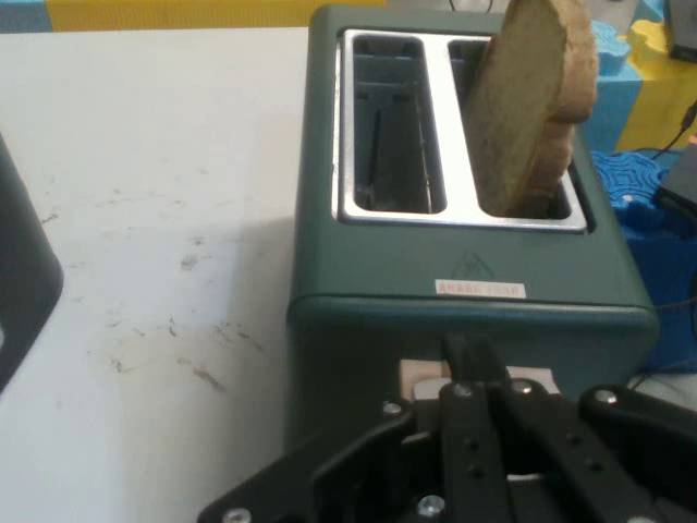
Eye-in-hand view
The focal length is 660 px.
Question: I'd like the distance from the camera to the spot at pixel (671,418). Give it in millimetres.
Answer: about 131 mm

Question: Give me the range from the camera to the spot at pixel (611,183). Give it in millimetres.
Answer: about 849 mm

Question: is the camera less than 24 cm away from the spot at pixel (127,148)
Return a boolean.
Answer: false

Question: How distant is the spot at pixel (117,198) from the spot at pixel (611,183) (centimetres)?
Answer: about 63.1 cm

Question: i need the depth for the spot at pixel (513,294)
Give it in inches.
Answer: about 8.6 in

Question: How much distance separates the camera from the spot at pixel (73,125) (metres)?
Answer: about 0.521 m

